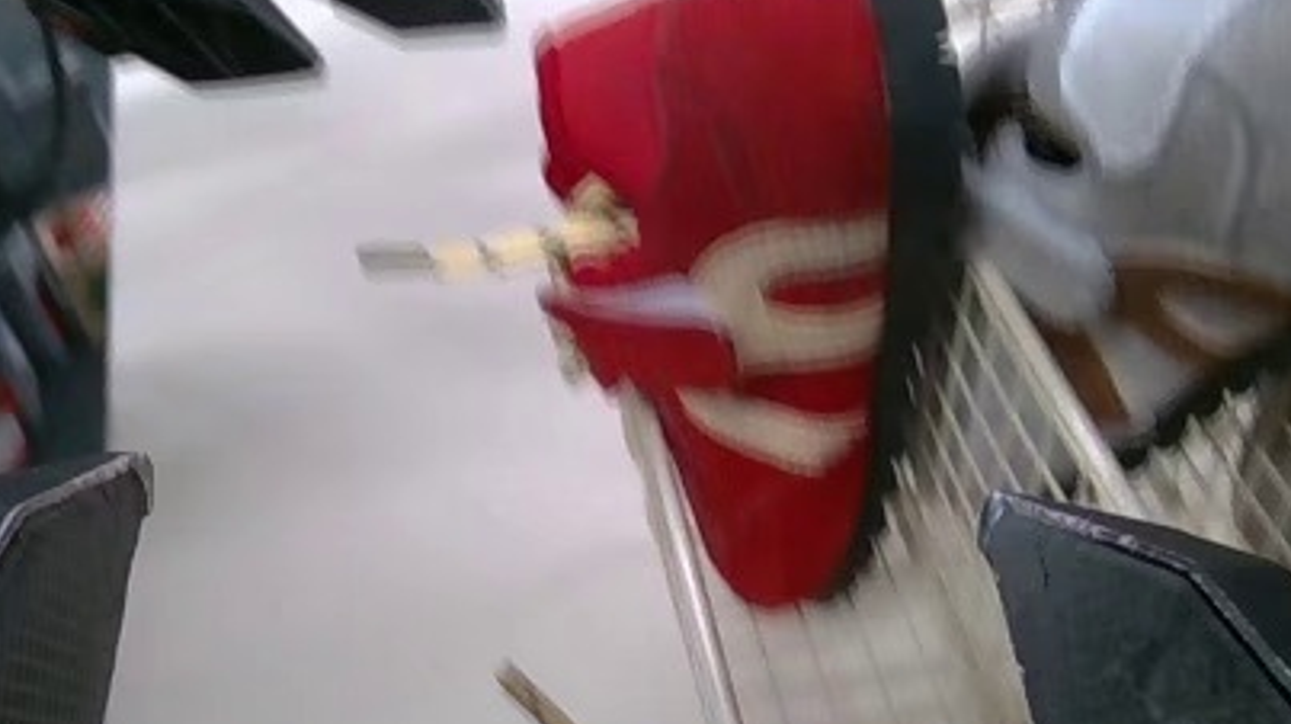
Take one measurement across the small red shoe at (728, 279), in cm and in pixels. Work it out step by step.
Physical size ≈ 7.3 cm
Edge pixels: (561, 285), (955, 273)
Size in the image = √((955 - 561)² + (285 - 273)²) = 394 px
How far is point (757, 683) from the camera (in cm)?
31.4
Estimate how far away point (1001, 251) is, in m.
0.221
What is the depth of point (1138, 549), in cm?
8.1
